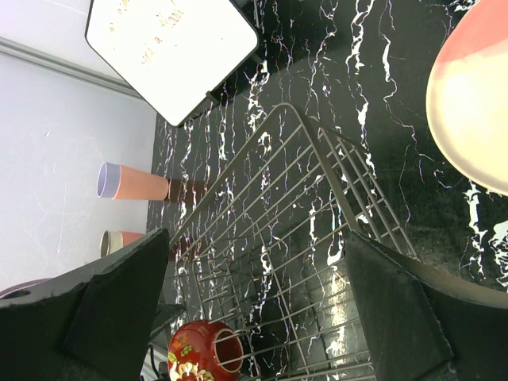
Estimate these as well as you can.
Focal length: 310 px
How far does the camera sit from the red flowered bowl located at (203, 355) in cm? 41.0 cm
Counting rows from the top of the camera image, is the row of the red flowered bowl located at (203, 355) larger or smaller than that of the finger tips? larger
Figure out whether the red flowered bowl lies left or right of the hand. left
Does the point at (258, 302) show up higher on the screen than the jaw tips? no
